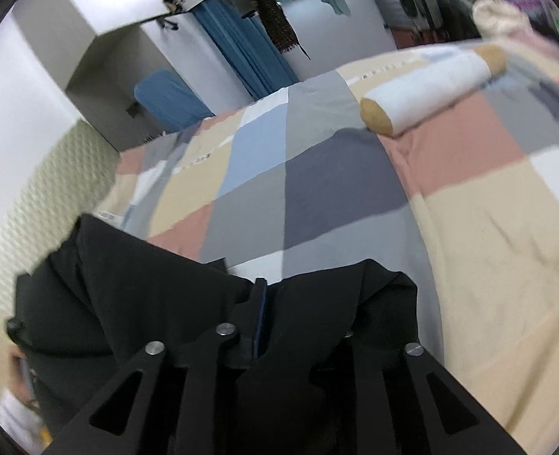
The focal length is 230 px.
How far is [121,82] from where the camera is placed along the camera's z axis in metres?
1.063

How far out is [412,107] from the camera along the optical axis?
0.255 metres

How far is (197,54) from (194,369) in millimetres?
1816

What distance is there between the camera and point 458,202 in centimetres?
19.4

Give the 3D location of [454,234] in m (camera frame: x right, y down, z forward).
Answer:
(0.169, 0.007, 0.180)

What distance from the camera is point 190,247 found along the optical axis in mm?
410

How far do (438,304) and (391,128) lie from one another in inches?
9.23

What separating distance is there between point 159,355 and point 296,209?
270mm

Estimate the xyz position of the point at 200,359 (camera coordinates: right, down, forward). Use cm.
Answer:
(-2.6, 4.3, 6.4)

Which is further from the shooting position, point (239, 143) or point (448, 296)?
point (239, 143)

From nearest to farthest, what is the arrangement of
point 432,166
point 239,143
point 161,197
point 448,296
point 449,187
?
point 448,296, point 449,187, point 432,166, point 239,143, point 161,197

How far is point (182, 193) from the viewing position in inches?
21.90

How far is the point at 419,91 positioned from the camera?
0.822 ft

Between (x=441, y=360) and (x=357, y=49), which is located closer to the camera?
(x=441, y=360)

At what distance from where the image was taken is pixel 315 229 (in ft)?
0.908

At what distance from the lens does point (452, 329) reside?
0.428 feet

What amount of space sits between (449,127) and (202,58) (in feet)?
5.553

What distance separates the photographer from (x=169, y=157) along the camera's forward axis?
813mm

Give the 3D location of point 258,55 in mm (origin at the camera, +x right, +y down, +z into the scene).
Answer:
(-183, -1426, 1553)

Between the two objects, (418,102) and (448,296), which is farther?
(418,102)

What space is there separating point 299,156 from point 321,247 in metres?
0.193

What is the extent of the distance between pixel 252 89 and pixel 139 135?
1.074 m

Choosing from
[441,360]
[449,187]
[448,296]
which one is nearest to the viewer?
[441,360]
